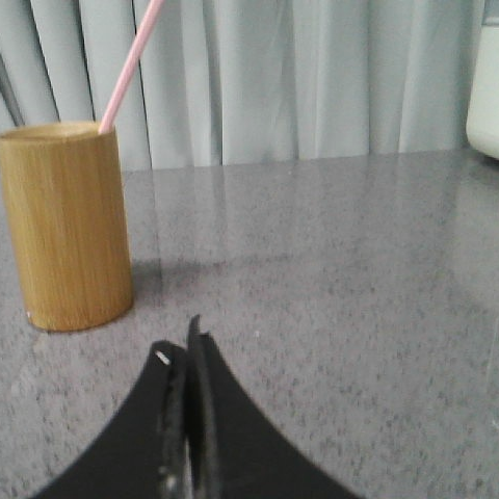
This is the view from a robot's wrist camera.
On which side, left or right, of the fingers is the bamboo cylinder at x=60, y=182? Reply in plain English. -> Left, I think.
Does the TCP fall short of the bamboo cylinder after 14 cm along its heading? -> Yes.
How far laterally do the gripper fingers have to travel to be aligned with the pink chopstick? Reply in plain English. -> Roughly 2.1 cm to the left for the pink chopstick.
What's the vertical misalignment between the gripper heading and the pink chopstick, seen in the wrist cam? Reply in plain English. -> Offset is 8.5 cm up.
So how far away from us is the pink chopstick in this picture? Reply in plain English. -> Approximately 32.7 cm.
